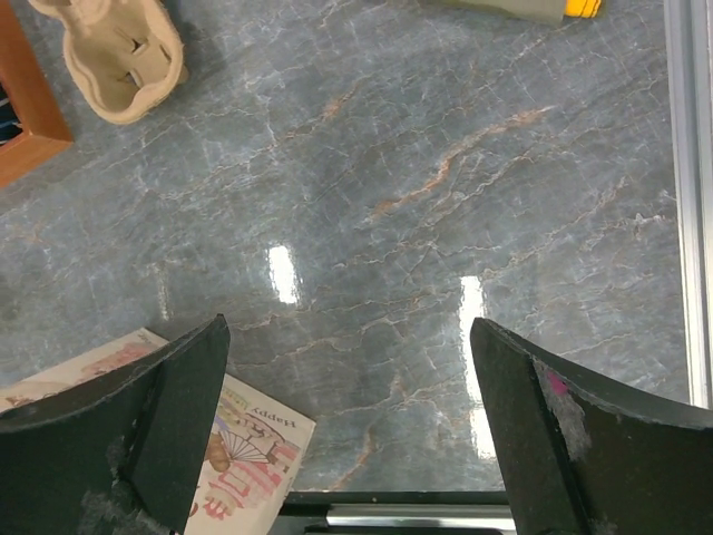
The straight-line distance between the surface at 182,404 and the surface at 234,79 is 36.9 centimeters.
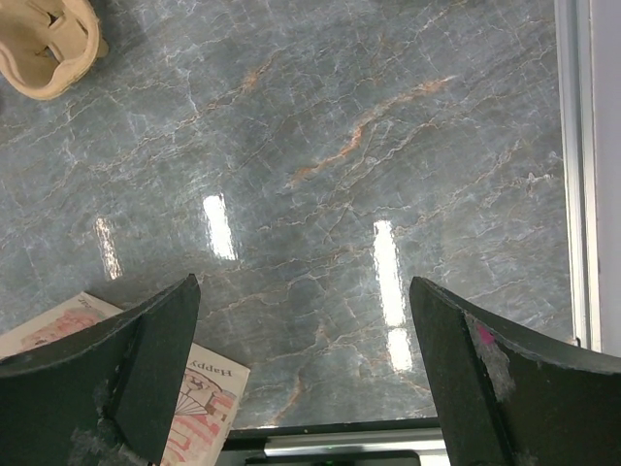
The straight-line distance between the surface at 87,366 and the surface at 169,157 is 33.9 centimeters.
